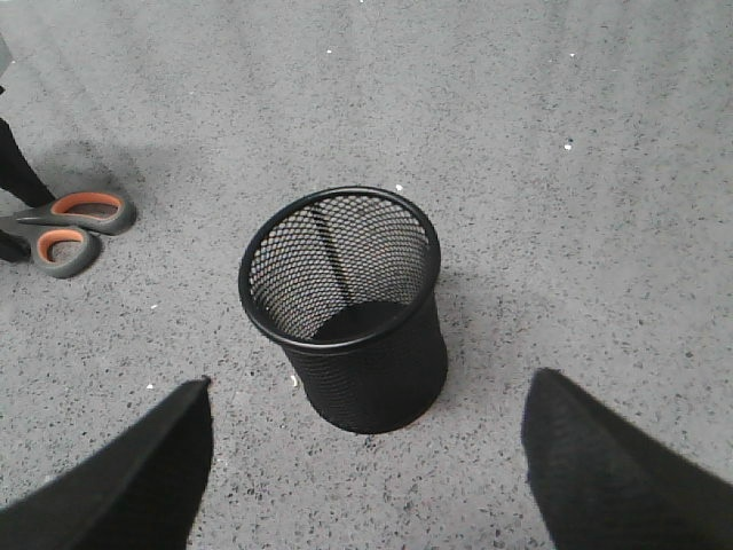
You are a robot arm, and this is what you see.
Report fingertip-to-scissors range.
400 mm
